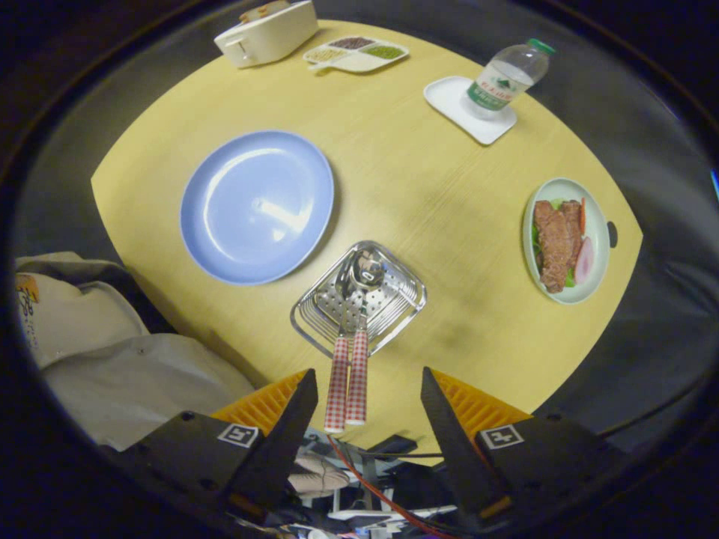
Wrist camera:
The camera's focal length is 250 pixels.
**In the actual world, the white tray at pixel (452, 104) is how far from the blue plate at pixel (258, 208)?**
32.6 centimeters.

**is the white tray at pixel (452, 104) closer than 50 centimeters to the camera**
Yes.

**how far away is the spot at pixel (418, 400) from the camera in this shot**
30.2 centimeters.

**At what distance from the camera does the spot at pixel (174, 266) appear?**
30.7 centimeters.

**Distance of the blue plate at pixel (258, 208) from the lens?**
28.6 centimeters.

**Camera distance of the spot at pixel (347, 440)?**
31.8 centimeters.

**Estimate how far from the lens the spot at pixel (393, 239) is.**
28.8 centimeters.

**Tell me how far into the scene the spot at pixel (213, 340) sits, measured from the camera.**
31.6 centimeters.

